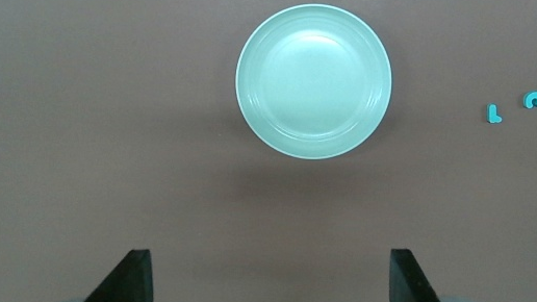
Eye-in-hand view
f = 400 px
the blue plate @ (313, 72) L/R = right
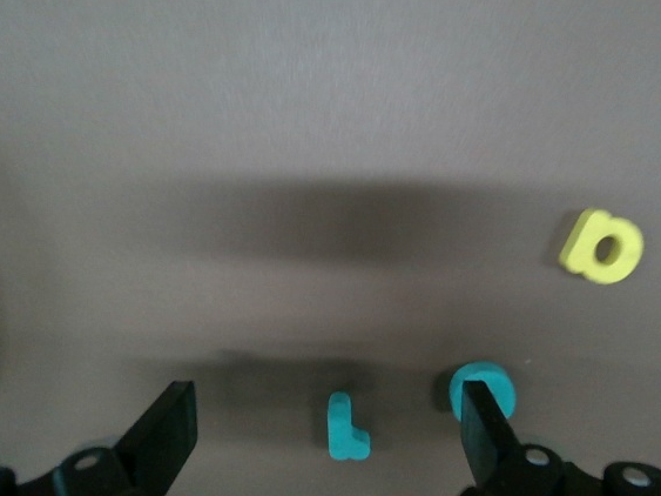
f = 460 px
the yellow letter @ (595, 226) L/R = right
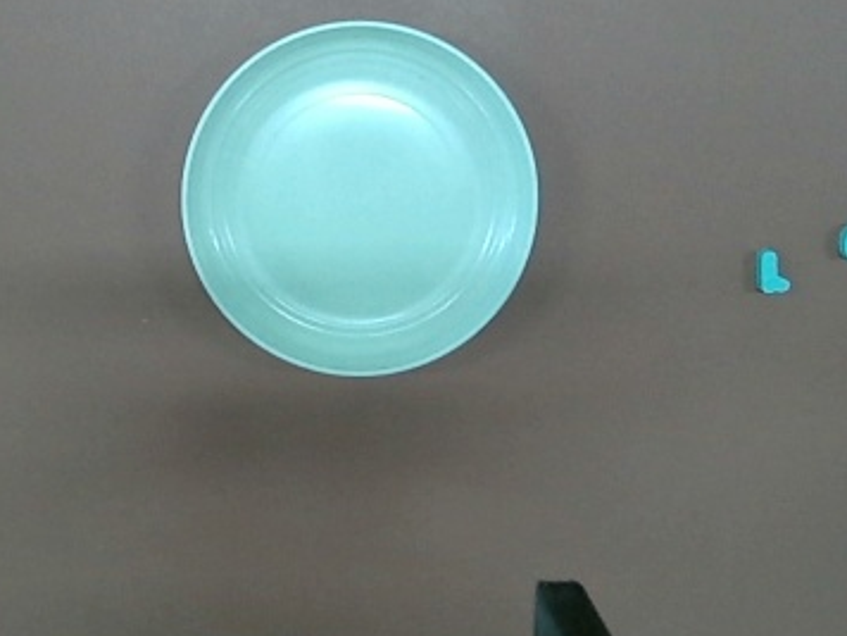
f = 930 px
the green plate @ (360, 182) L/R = right
